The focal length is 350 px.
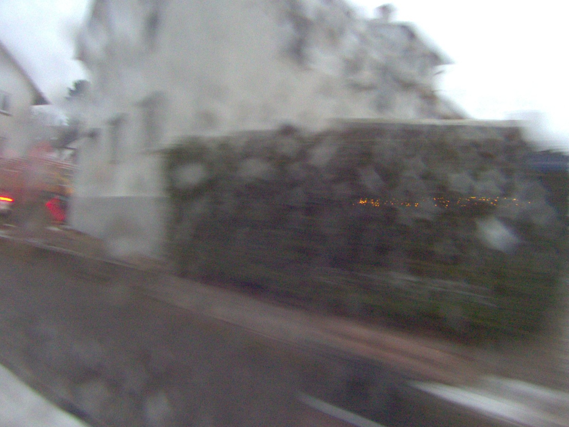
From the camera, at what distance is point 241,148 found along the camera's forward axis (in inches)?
182

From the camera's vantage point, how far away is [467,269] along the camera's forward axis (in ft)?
11.2

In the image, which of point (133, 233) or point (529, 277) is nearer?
point (529, 277)

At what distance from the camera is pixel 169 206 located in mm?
5292

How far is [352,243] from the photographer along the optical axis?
4200 millimetres

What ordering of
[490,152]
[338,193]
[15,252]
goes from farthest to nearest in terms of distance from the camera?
[15,252] > [338,193] > [490,152]

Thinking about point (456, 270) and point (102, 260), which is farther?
point (102, 260)

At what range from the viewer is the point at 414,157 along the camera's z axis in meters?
3.49

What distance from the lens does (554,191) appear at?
3489 mm

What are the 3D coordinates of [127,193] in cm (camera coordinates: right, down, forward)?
(-383, -46, 862)

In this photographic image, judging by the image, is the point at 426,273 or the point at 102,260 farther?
the point at 102,260

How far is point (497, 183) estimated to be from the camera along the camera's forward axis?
10.5 ft

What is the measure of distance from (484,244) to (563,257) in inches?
37.1

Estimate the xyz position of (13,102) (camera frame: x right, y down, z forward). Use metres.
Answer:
(-18.73, -7.36, 24.51)

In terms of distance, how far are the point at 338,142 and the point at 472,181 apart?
1440mm

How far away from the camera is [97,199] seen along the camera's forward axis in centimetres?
1036

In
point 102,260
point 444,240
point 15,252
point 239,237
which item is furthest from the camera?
point 15,252

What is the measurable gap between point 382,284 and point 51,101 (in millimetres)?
30391

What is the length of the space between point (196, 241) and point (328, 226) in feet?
6.61

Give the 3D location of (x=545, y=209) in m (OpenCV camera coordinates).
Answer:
(2.54, -0.04, 3.40)

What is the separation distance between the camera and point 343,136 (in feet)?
12.8

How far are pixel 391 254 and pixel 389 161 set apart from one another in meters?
1.30

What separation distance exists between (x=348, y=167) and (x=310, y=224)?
79 centimetres
